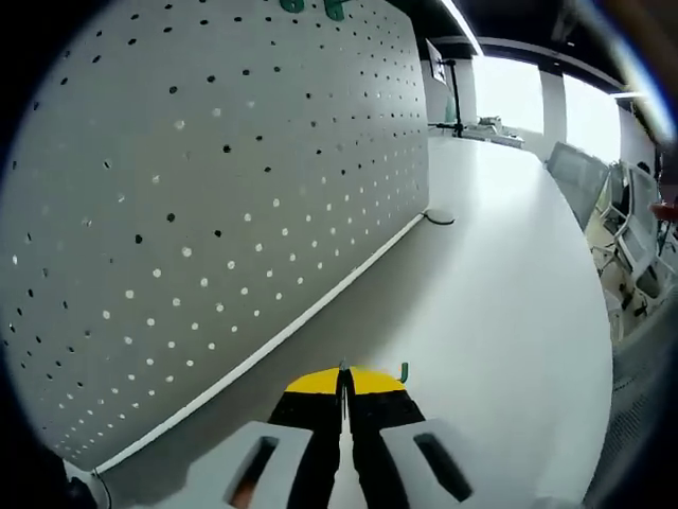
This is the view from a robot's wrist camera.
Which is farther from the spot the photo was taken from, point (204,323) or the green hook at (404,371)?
The green hook at (404,371) is further away.
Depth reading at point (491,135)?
Its depth is about 86.5 inches.
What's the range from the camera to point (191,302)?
About 5.2 inches.
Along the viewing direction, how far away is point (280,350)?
8.0 inches, roughly.
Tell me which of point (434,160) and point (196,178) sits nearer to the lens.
Point (196,178) is in front.
